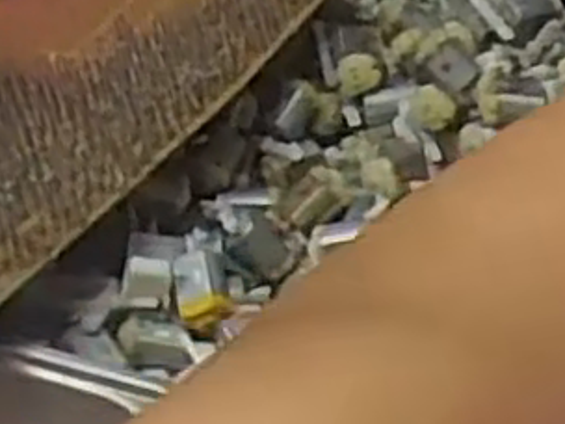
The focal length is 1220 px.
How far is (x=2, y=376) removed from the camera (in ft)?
1.33

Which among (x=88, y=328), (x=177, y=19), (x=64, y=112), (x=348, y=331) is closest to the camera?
(x=348, y=331)

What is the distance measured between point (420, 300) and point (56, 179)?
237mm

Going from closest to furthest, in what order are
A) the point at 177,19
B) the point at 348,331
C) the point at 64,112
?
the point at 348,331 < the point at 64,112 < the point at 177,19

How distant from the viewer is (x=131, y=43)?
531mm

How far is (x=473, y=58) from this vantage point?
1.809ft

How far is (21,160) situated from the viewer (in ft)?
1.51

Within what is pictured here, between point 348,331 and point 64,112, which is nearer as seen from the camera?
point 348,331

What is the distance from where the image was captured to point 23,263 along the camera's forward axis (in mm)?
412

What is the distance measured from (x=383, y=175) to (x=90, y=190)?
121mm

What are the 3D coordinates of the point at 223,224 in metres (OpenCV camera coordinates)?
(-0.022, 0.005, 0.465)

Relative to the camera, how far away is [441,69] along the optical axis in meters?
0.55

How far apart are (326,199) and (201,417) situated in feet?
0.86

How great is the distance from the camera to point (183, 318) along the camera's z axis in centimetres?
44.5

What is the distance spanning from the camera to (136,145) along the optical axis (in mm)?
463

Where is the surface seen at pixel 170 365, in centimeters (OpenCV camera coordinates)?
(-4.1, 5.6, 44.6)

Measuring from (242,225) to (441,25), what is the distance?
0.538ft

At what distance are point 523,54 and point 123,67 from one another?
0.19m

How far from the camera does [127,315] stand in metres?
0.45

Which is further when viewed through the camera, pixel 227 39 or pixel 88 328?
pixel 227 39

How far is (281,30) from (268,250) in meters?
0.11

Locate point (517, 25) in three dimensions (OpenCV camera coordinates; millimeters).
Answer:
(107, -86, 566)

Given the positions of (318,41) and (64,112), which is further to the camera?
(318,41)
